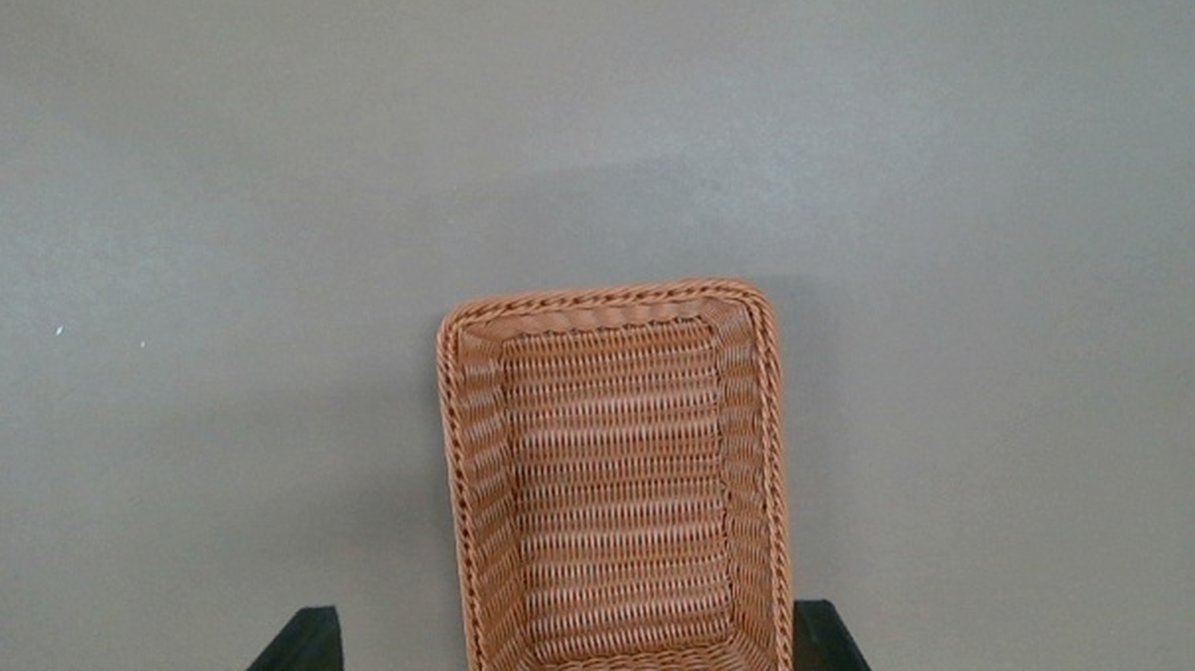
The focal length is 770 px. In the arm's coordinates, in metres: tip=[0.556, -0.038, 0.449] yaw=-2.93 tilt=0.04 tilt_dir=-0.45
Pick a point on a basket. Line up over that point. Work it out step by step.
Basket: pixel (611, 415)
Going straight down, the gripper lands at: (619, 364)
Error right in the picture ~ -0.007 m
Error up in the picture ~ -0.041 m
Picture right, in the arm's axes = (cos(yaw), sin(yaw)) = (cos(-2.93), sin(-2.93)) = (-0.978, -0.210)
Picture up, in the arm's axes = (-sin(yaw), cos(yaw)) = (0.210, -0.978)
Move = error right * picture right + error up * picture up = -0.007 * (-0.978, -0.210) + (-0.041) * (0.210, -0.978) = (-0.002, 0.042) m
Target = tip + move = (0.556, -0.038) + (-0.002, 0.042) = (0.554, 0.004) m
Length of the move = sqrt((-0.002)**2 + 0.042**2) = 0.042 m
Lined up before the move (within 0.02 m)? 0.042 >= 0.02, so no
